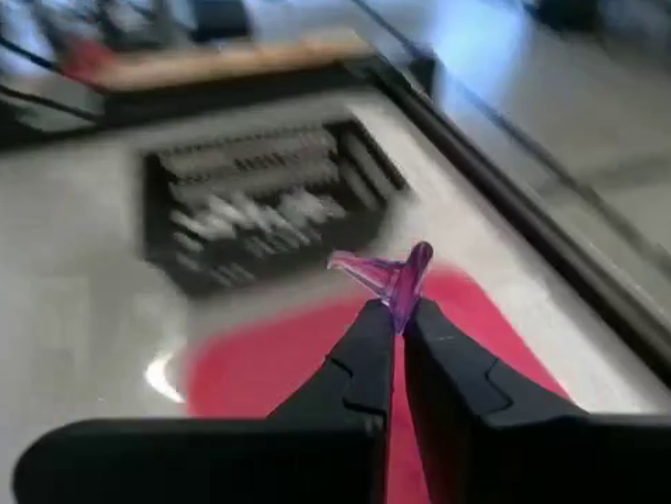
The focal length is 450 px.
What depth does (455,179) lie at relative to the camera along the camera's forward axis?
1.219 ft

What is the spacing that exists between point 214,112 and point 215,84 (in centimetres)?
5.1

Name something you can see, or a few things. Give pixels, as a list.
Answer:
- purple trinket (394, 270)

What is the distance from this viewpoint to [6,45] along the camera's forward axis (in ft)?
1.209

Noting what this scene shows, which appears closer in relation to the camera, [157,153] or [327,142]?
[157,153]

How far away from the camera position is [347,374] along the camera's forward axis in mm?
70

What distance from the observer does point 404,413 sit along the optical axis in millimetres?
222

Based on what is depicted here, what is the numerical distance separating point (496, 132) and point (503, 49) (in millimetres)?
1079

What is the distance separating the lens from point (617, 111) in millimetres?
2193

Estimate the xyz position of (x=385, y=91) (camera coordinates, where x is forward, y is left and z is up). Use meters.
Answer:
(0.476, -0.053, 0.168)

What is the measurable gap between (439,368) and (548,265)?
0.844ft

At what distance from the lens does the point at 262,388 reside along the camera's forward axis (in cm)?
20.1

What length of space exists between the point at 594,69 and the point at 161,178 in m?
2.978

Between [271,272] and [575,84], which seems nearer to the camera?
[271,272]

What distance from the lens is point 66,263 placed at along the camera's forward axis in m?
0.312

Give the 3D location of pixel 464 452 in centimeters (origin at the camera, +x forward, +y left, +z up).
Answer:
(6.5, -1.9, -2.9)

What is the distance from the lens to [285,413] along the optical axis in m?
0.061

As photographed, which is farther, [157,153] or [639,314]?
[157,153]
